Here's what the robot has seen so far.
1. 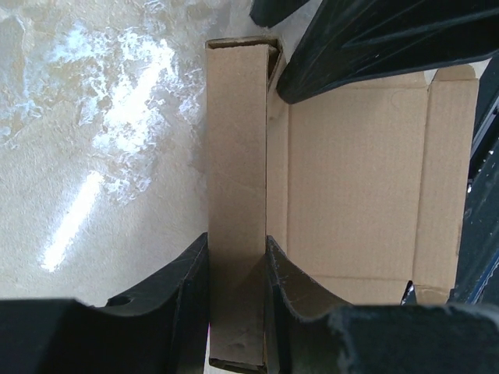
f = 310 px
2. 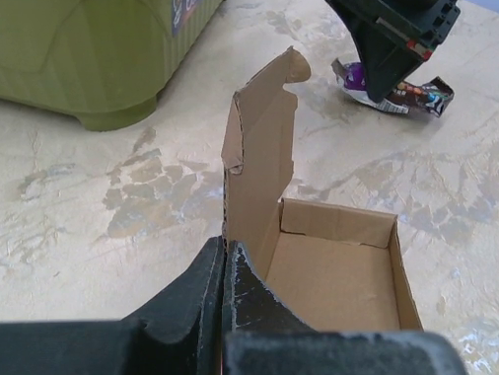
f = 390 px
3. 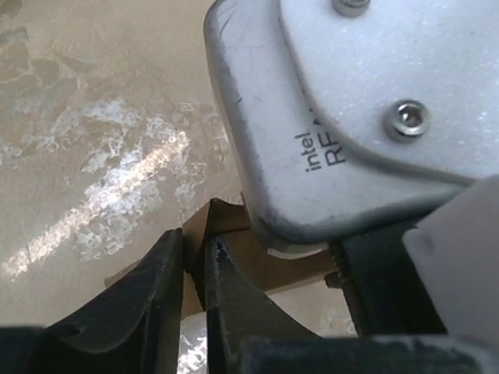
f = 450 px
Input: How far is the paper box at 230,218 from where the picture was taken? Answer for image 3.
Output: 5.6 inches
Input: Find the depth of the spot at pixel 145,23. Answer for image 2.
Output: 10.8 inches
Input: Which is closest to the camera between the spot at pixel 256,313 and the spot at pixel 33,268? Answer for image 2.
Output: The spot at pixel 256,313
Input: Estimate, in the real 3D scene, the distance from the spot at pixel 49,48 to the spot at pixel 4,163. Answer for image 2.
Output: 4.2 inches
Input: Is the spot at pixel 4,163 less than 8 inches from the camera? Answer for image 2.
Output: Nope
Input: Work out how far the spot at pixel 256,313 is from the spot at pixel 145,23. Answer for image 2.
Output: 10.0 inches
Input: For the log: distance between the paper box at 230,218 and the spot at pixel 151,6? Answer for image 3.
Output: 8.2 inches
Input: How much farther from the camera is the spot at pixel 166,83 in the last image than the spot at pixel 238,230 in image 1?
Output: 6.5 inches
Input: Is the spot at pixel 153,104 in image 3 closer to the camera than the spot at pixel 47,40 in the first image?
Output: Nope
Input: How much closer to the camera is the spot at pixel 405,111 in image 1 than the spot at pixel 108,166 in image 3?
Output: 2.8 inches
